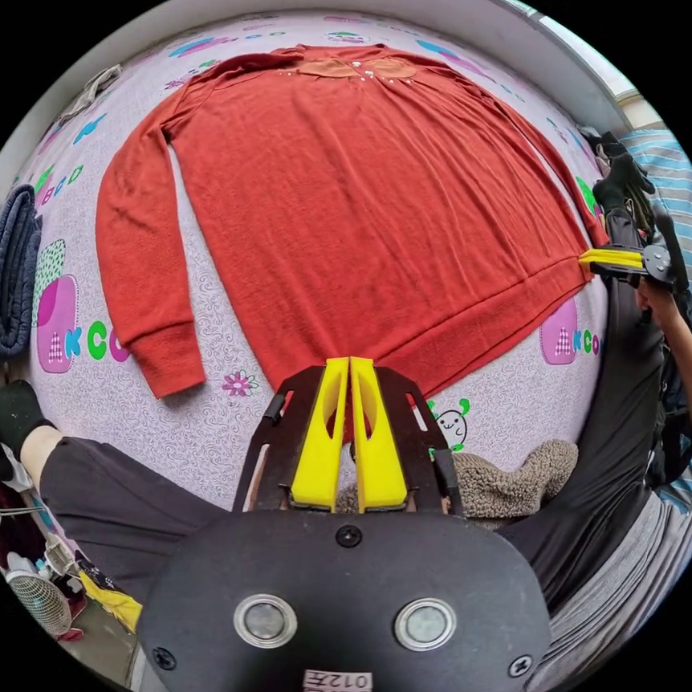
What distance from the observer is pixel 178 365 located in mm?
141

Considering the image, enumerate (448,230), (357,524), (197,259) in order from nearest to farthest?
(357,524), (197,259), (448,230)

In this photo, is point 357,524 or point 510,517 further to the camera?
point 510,517

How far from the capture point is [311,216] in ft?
0.55

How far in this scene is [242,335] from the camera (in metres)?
0.16

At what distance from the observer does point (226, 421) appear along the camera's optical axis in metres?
0.15

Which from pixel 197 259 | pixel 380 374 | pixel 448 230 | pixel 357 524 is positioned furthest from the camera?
pixel 448 230

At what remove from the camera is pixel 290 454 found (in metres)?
0.07

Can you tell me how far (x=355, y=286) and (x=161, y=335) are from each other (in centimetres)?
15.2

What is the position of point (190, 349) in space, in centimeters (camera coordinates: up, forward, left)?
(-0.1, 14.8, 11.8)

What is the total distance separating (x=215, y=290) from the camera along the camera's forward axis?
15.6 centimetres

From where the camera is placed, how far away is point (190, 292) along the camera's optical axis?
0.15 m

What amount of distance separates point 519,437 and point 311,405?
9.79 inches

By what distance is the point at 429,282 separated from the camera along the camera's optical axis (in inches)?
7.12

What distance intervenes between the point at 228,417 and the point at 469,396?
20.8 cm

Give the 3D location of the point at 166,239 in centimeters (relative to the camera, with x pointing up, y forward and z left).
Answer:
(9.5, 14.6, 15.2)

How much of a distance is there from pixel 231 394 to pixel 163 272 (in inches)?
4.61

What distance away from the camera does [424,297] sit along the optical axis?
0.18m

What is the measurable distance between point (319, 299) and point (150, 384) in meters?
0.15

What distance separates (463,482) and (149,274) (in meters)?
0.33

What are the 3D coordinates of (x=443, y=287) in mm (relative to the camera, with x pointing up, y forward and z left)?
(51, 183, -84)

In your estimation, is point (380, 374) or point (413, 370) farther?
point (413, 370)

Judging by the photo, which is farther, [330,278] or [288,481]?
[330,278]
